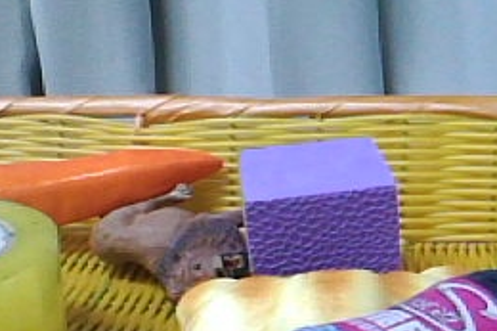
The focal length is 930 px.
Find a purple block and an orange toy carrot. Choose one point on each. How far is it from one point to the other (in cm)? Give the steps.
Purple block: pixel (320, 198), depth ≈ 35.3 cm
Orange toy carrot: pixel (90, 184), depth ≈ 43.7 cm
Difference across the image ≈ 11.0 cm
Depth difference = 43.7 - 35.3 = 8.4 cm
Distance = sqrt(difference across the image^2 + depth difference^2) = sqrt(11.0^2 + 8.4^2) = 13.8 cm
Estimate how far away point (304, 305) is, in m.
0.307
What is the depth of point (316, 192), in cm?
35.4
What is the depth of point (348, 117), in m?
0.465
